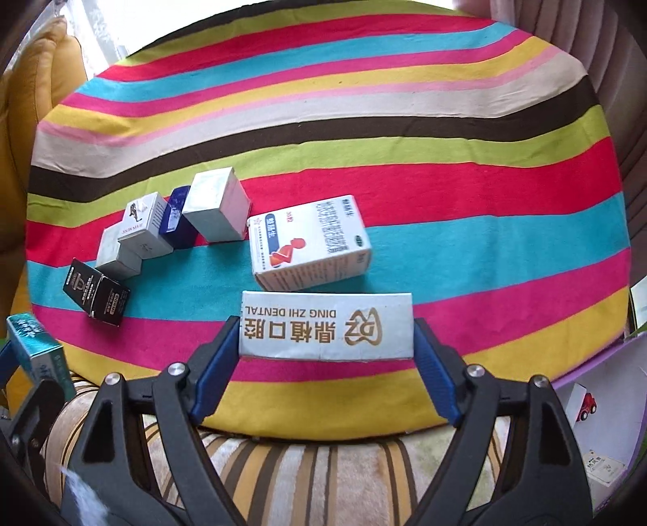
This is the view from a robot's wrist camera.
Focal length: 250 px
camera proximity the spot at pixel (442, 154) vs the medicine box at (309, 245):
the medicine box at (309, 245)
the spot at pixel (145, 295) z distance from camera:
0.174 metres
range to the dental box at (326, 328):
0.103 metres
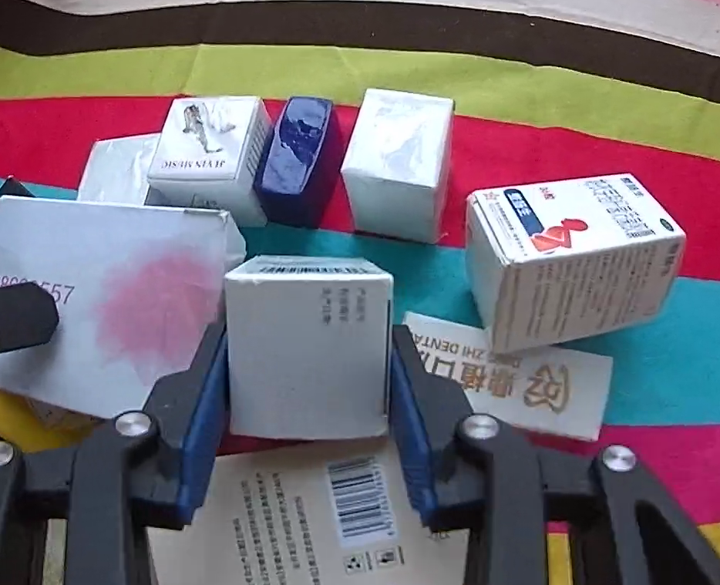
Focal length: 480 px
camera proximity the flat card at (534, 381) vs the spot at pixel (4, 140):
the flat card at (534, 381)
the small white box at (308, 342) z distance from camera:
0.106 metres
range to the spot at pixel (411, 2):
0.239 metres
